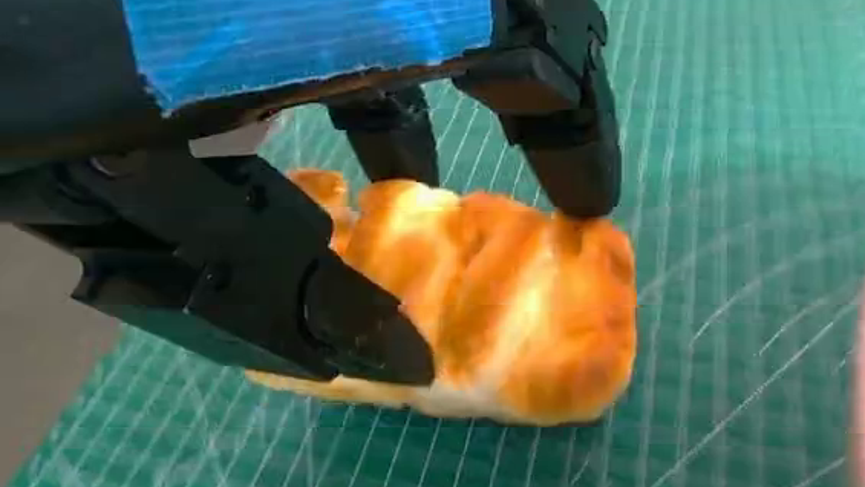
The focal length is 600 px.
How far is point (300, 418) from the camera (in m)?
0.182
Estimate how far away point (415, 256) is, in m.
0.153
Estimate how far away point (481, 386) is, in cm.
14.2
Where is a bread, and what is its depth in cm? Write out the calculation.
Position in the image: (490, 303)
Endpoints: (432, 415), (467, 194)
Size in pixels = sqrt((467 - 432)**2 + (415 - 194)**2) = 224 px
True size ~ 5.8 cm
Depth = focal length * true size / size in pixels = 600 * 5.8 / 224 = 15.5 cm
